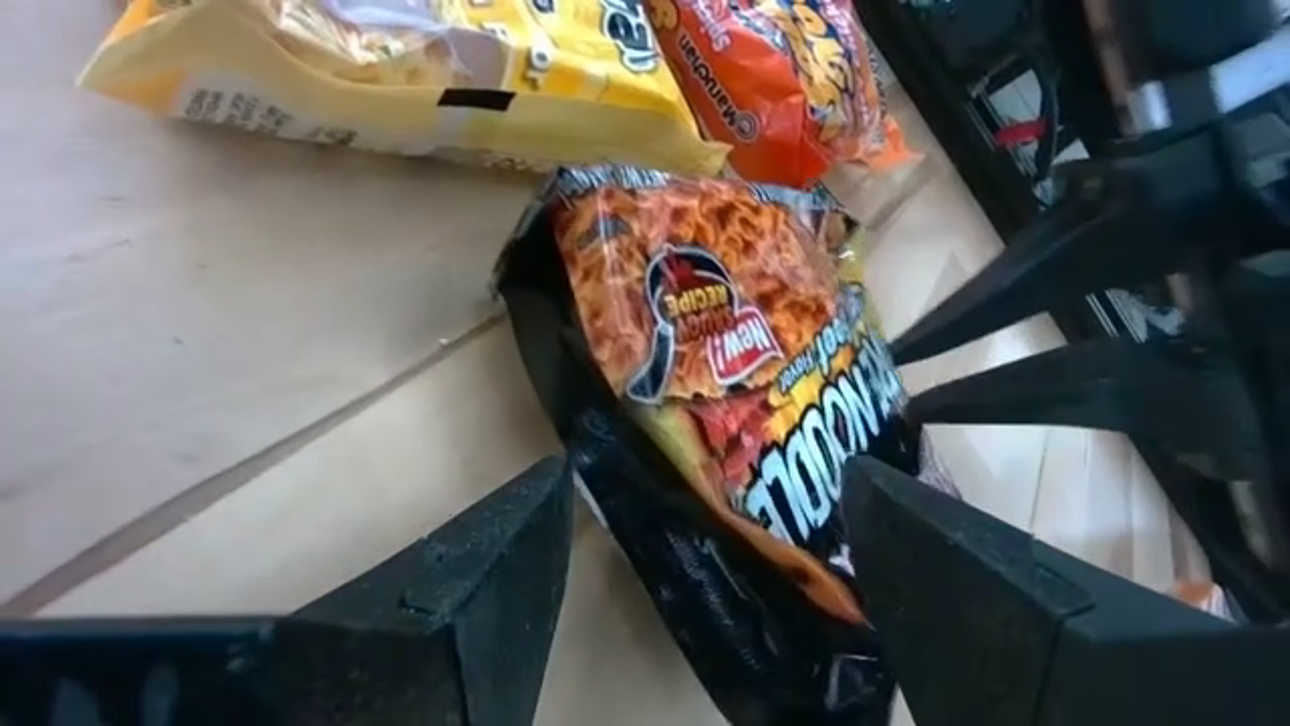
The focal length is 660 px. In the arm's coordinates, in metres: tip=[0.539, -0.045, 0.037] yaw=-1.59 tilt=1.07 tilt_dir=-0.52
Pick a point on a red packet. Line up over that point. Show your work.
Red packet: pixel (777, 71)
Spot straight below the gripper: (688, 491)
Gap right in the image ≈ 0.029 m
Gap up in the image ≈ 0.128 m
Image right, in the arm's axes = (cos(yaw), sin(yaw)) = (cos(-1.59), sin(-1.59)) = (-0.019, -1.000)
Image up, in the arm's axes = (-sin(yaw), cos(yaw)) = (1.000, -0.019)
Move = gap right * image right + gap up * image up = 0.029 * (-0.019, -1.000) + 0.128 * (1.000, -0.019) = (0.127, -0.031) m
New position = tip + move = (0.539, -0.045) + (0.127, -0.031) = (0.666, -0.076) m
Distance to move = sqrt(0.127^2 + (-0.031)^2) = 0.131 m
Already lined up (within 0.02 m)? 0.131 >= 0.02, so no
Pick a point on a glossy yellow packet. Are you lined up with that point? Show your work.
Glossy yellow packet: pixel (383, 81)
Spot straight below the gripper: (688, 491)
Gap right in the image ≈ -0.064 m
Gap up in the image ≈ 0.053 m
Image right, in the arm's axes = (cos(yaw), sin(yaw)) = (cos(-1.59), sin(-1.59)) = (-0.019, -1.000)
Image up, in the arm's axes = (-sin(yaw), cos(yaw)) = (1.000, -0.019)
Move = gap right * image right + gap up * image up = -0.064 * (-0.019, -1.000) + 0.053 * (1.000, -0.019) = (0.054, 0.063) m
New position = tip + move = (0.539, -0.045) + (0.054, 0.063) = (0.593, 0.018) m
Distance to move = sqrt(0.054^2 + 0.063^2) = 0.083 m
Lined up (within 0.02 m)? 0.083 >= 0.02, so no
